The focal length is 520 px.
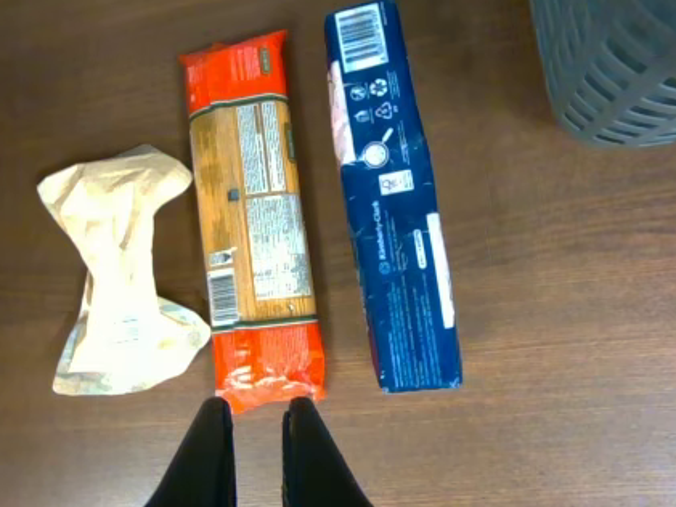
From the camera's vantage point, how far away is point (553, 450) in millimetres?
390

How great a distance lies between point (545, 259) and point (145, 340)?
314 millimetres

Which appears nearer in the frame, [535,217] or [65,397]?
[535,217]

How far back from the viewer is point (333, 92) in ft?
1.21

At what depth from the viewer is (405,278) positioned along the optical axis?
345 mm

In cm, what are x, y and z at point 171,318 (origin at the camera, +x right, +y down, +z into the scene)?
(-13.6, 5.3, 41.2)

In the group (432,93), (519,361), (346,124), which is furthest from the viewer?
(432,93)

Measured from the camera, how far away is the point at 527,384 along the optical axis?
396 millimetres

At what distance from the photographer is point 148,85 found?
466 mm

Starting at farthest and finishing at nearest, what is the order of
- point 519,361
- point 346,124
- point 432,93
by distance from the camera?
point 432,93 → point 519,361 → point 346,124

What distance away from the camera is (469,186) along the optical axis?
0.42 metres

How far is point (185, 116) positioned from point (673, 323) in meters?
0.41

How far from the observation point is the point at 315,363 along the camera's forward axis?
0.40m

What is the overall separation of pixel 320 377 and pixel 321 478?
341 mm

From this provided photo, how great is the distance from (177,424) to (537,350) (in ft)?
0.95

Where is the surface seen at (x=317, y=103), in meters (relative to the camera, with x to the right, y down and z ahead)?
(-0.019, -0.127, 0.440)

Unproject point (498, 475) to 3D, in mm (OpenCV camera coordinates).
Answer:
(114, 160, 393)

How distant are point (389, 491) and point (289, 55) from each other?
364mm

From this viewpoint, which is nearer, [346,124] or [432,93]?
[346,124]

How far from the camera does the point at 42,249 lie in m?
0.46

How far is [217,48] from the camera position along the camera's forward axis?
427 mm

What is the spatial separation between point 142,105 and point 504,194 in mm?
326

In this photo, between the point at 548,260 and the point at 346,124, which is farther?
the point at 548,260
